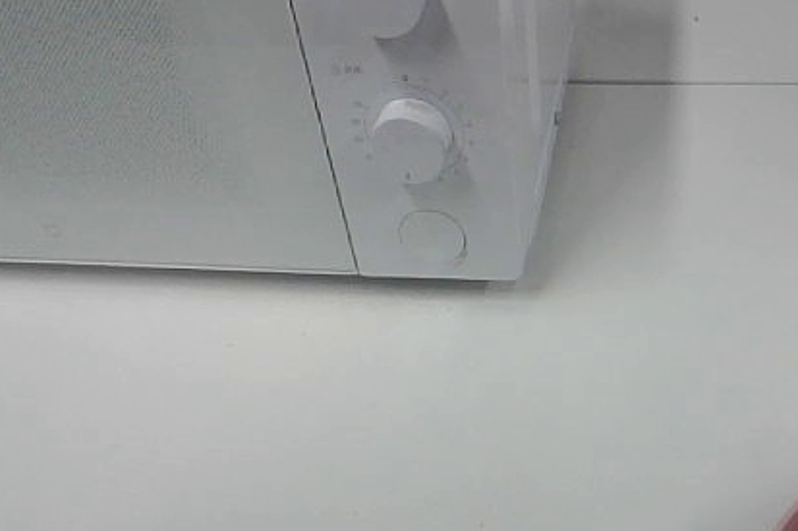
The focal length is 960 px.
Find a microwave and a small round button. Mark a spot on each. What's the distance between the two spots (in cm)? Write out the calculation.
Microwave: at (198, 118), depth ≈ 47.3 cm
Small round button: at (429, 234), depth ≈ 51.2 cm
Difference in the image plane ≈ 11.9 cm
Depth difference = 51.2 − 47.3 = 3.9 cm
Straight-line distance = √(difference in the image plane² + depth difference²) = √(11.9² + 3.9²) = 12.5 cm
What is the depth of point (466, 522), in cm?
43.5
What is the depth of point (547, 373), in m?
0.495
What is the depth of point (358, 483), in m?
0.458
